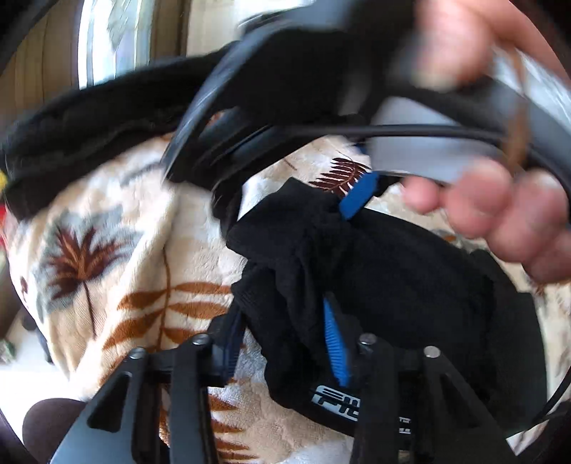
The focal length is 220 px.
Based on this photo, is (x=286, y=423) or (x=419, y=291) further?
(x=419, y=291)

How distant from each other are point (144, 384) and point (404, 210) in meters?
0.295

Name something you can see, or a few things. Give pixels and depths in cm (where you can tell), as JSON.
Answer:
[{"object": "dark garment", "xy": [89, 135]}, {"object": "black pants", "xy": [392, 285], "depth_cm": 14.4}]

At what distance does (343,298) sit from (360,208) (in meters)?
0.070

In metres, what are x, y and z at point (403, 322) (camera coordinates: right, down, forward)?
(0.082, 0.057, 0.127)

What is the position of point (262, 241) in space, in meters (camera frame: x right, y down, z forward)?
(-0.013, 0.001, 0.132)

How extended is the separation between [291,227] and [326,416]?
11.4 centimetres

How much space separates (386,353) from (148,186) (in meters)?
0.243

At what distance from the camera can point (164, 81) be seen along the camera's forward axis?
0.264 metres

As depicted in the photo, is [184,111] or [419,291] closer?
[419,291]

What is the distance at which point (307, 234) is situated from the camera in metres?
0.135

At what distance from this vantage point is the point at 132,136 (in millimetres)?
251

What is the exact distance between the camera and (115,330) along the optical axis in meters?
0.090

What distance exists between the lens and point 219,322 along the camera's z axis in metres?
0.095

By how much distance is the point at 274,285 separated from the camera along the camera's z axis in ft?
0.402

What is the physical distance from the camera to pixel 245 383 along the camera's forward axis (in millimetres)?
101

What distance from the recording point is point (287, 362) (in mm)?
102

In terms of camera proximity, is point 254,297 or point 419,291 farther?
point 419,291
